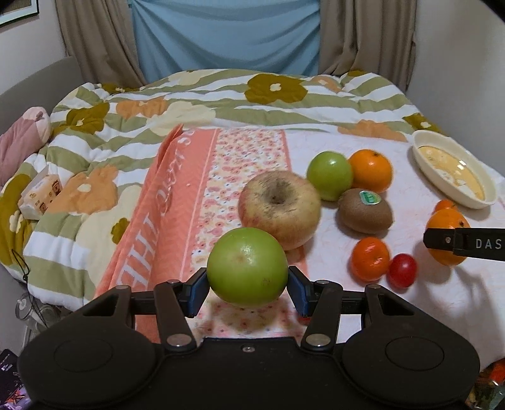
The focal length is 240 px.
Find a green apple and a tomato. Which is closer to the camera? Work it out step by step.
Green apple: at (246, 264), depth ≈ 12.5 cm
Tomato: at (402, 273), depth ≈ 17.6 cm
Compare the depths: 12.5 < 17.6
Closer to the camera: green apple
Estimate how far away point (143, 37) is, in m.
1.030
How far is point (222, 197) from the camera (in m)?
0.270
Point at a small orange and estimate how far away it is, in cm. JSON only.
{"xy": [448, 218], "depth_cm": 16.1}
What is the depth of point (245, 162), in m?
0.313
